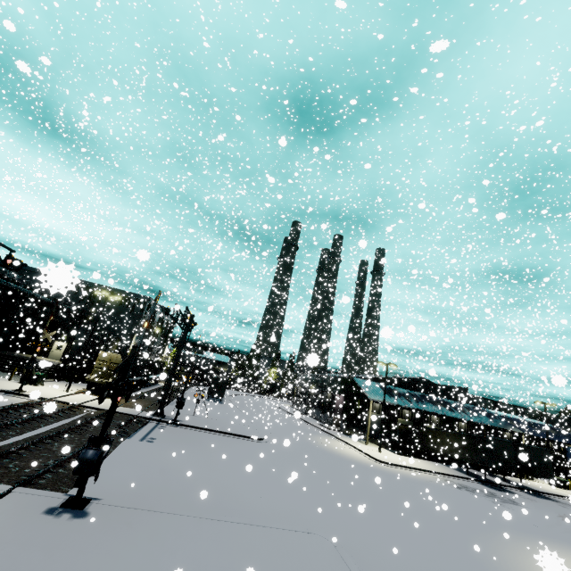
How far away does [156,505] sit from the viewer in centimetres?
1073

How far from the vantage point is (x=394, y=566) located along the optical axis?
403 inches

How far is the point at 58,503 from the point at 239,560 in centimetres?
597

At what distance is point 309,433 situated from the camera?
36438mm

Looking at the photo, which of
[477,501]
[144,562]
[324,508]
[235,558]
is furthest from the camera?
[477,501]

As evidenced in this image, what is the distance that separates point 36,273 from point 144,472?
60.7 meters

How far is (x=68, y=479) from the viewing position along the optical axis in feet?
36.1

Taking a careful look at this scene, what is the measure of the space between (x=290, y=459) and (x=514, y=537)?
13.6 meters

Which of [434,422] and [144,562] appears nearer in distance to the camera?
[144,562]

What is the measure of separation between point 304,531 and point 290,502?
334cm

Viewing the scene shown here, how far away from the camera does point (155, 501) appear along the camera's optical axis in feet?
36.0

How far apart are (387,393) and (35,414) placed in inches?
1514

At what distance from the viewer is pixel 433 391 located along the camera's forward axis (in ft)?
149

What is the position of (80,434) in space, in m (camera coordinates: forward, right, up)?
(16.41, -11.77, -8.59)

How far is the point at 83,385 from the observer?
3334 centimetres

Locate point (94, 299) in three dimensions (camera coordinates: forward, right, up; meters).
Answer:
(56.91, -38.14, -2.76)

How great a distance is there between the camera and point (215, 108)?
1180cm

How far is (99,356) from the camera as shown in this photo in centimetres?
2988

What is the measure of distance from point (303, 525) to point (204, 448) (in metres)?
10.1

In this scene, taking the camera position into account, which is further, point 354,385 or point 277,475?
point 354,385

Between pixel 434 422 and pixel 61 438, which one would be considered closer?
pixel 61 438

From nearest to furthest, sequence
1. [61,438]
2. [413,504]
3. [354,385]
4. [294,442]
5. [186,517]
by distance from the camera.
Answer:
[186,517] < [61,438] < [413,504] < [294,442] < [354,385]

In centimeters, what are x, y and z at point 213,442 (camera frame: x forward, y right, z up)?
(2170, -546, -1190)
